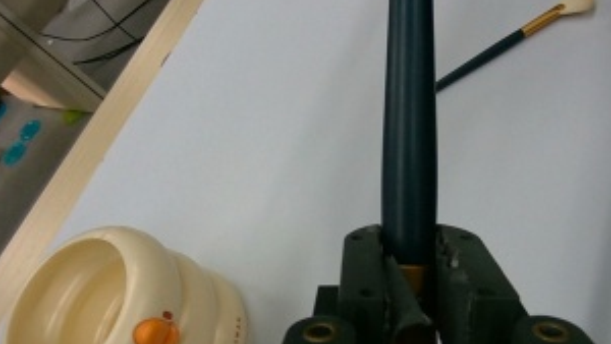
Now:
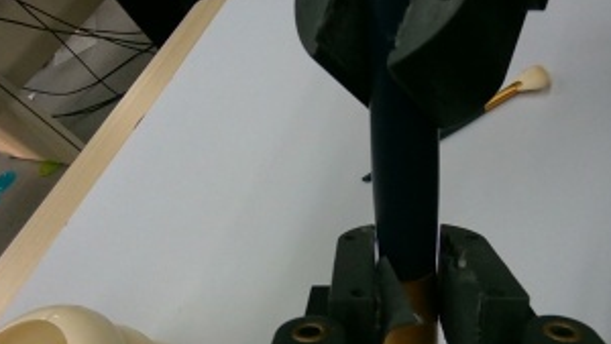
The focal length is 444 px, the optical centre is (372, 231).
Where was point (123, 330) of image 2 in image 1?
[170, 252]
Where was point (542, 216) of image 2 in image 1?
[582, 144]
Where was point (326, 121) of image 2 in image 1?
[358, 52]
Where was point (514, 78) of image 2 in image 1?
[556, 1]
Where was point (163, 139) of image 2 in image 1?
[192, 74]
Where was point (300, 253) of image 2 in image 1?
[334, 184]
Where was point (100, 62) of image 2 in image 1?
[116, 4]
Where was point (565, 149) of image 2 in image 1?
[608, 75]
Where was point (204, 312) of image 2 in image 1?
[242, 241]
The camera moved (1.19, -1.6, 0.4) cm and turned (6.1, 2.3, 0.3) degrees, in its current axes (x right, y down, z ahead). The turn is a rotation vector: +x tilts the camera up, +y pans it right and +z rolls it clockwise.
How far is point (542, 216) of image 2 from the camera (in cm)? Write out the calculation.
In image 1: (582, 144)
Lens distortion: small
Without the rotation = (582, 144) rotated by (-6.1, -2.3, -0.3) degrees = (557, 192)
Shift in y = 192 − 216 = -24 px
Pixels from centre = 192 − 231 = -39 px
Depth = (focal length × move down − pixels from centre × move ahead) / shift = (444 × (-1.6) − (-39) × 0.4) / (-24) = (-710.4 − (-15.6)) / (-24) = -694.8 / (-24) = 28.9 cm
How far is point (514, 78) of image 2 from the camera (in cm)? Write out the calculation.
In image 1: (556, 1)
Lens distortion: small
Without the rotation = (556, 1) rotated by (-6.1, -2.3, -0.3) degrees = (526, 60)
Shift in y = 60 − 78 = -18 px
Pixels from centre = 60 − 231 = -171 px
Depth = (focal length × move down − pixels from centre × move ahead) / shift = (444 × (-1.6) − (-171) × 0.4) / (-18) = (-710.4 − (-68.4)) / (-18) = -642 / (-18) = 35.7 cm
